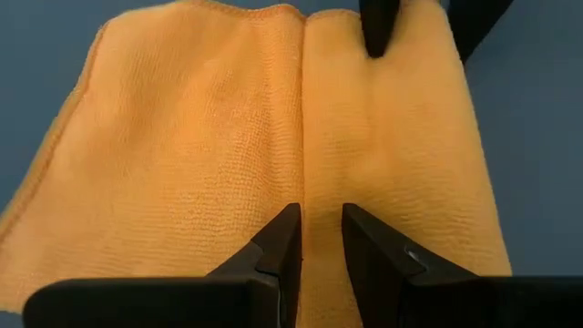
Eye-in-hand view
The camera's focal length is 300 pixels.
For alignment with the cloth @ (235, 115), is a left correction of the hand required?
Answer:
yep
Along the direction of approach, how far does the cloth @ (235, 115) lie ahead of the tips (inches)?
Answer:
1.5
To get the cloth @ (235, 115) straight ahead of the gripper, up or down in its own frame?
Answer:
up
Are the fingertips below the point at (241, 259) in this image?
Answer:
nope
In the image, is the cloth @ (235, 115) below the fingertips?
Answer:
nope
